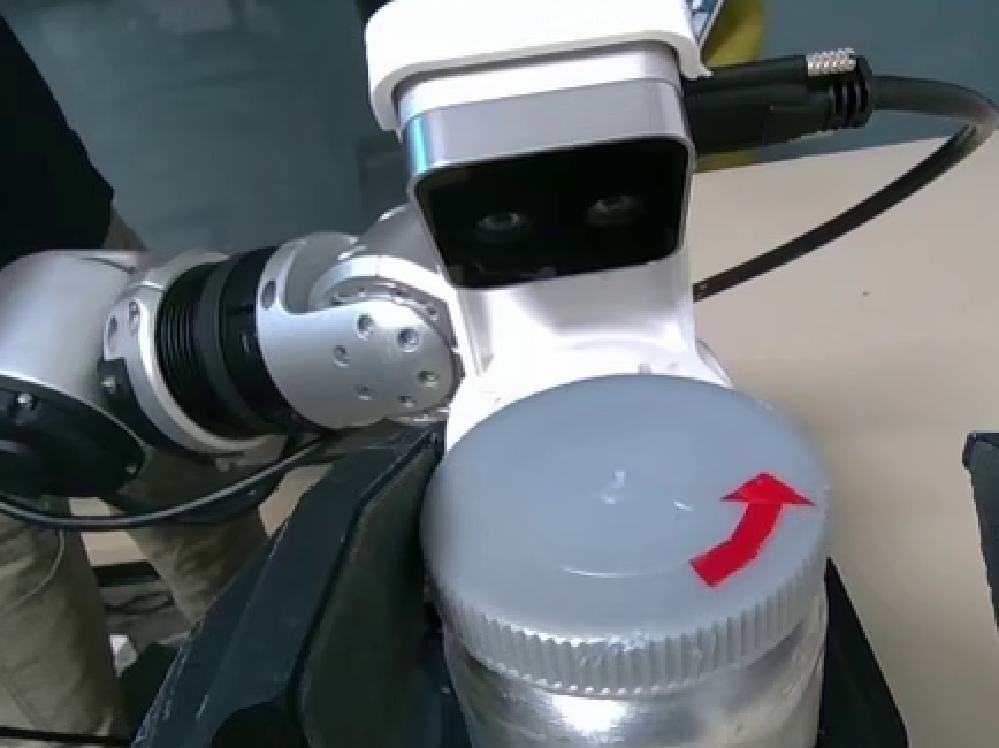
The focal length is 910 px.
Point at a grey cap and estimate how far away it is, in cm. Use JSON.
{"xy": [627, 528], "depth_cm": 10.9}
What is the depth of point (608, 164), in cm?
15.2
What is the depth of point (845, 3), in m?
1.147
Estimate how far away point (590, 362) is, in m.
0.184
